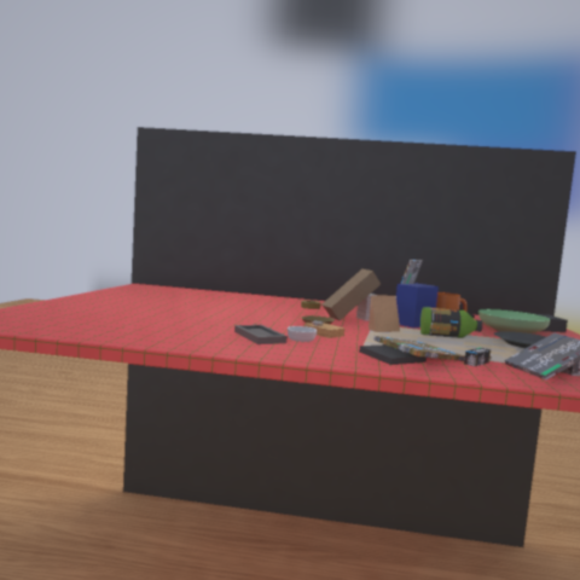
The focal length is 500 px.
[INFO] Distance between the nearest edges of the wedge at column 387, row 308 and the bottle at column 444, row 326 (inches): 2
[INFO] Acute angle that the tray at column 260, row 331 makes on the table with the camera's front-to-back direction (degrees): 29
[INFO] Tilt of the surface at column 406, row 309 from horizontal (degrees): 90
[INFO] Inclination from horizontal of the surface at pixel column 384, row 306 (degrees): 69
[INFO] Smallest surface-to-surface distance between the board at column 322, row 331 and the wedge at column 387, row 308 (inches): 4
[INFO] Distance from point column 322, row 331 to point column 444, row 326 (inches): 12
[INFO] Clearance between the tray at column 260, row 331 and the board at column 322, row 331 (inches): 4
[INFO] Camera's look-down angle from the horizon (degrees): 6
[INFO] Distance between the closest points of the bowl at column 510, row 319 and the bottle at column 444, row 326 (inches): 5
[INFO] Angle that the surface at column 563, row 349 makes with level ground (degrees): 25
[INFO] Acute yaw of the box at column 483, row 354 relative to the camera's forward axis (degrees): 46
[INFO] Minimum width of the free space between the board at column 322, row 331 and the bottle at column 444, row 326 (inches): 8
